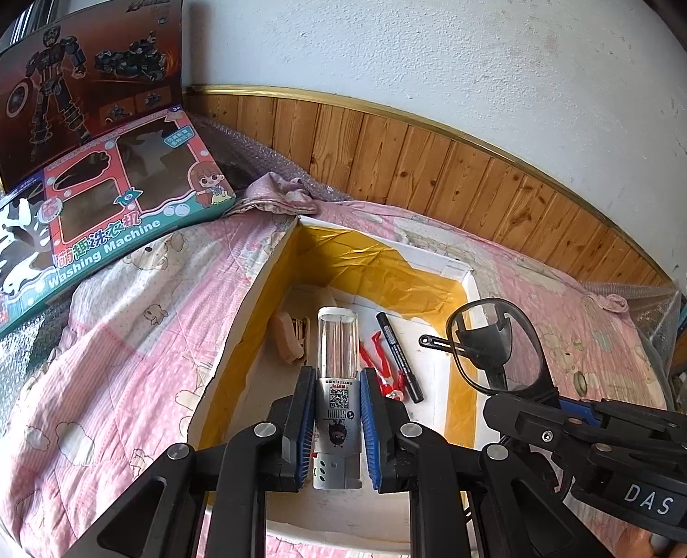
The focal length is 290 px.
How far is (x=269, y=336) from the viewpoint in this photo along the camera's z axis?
1.059 ft

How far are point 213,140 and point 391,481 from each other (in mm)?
670

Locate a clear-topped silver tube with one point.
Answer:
[337,353]

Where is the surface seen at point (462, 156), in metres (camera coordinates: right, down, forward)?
(0.248, -0.260, 0.522)

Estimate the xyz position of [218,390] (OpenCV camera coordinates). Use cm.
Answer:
(-10.0, 8.7, 19.9)

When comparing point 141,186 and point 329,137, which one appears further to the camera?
point 329,137

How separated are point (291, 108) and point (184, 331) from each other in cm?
47.9

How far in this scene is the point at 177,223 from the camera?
379 millimetres

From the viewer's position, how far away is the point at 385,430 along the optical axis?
7.8 centimetres

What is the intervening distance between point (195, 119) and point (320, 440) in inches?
26.77

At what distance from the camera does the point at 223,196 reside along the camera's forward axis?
43.2 centimetres

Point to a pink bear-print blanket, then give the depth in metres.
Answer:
[142,321], 0.303 metres

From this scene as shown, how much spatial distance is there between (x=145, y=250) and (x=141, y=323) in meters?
0.110

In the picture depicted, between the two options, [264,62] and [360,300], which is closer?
[360,300]

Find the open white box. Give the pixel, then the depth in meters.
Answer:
(263, 284), 0.271 meters

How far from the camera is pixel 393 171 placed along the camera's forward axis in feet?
1.896

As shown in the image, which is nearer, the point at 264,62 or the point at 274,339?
the point at 274,339

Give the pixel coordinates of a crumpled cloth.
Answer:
[282,195]

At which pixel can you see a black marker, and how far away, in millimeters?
[399,356], 346 millimeters

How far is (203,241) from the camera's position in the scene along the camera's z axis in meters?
0.412

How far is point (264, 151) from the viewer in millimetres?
570

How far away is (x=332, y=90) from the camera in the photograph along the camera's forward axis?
19.17 inches
